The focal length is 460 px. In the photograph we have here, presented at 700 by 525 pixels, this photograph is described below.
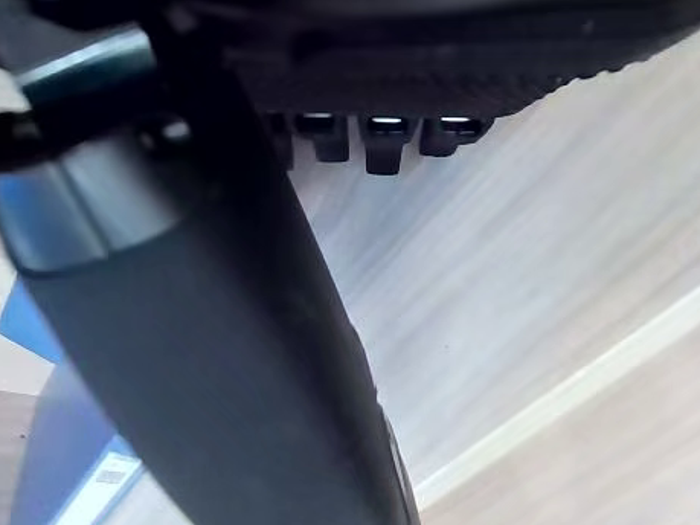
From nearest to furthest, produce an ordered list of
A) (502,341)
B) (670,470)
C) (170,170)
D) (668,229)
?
1. (170,170)
2. (668,229)
3. (502,341)
4. (670,470)

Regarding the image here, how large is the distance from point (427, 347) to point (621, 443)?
413 mm

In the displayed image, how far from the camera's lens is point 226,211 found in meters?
0.047

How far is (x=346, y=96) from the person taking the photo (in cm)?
7.1

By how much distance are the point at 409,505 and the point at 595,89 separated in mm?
128

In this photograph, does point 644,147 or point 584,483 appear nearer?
point 644,147

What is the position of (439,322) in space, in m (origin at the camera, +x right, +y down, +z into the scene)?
(0.032, 0.021, 0.163)

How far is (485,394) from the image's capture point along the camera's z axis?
0.141 metres

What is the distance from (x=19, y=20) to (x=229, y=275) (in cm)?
3.3

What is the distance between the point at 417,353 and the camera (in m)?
0.167

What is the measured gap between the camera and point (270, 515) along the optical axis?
0.062m

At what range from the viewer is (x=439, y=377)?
6.17 inches

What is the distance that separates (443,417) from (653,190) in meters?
0.091

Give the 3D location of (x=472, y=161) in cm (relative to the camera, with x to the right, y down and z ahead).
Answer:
(4.6, -3.8, 16.9)

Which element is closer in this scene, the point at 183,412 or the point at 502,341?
the point at 183,412

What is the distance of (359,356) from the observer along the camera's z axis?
65 millimetres

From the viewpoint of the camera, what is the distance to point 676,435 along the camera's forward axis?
427 mm

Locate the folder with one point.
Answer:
(69, 487)
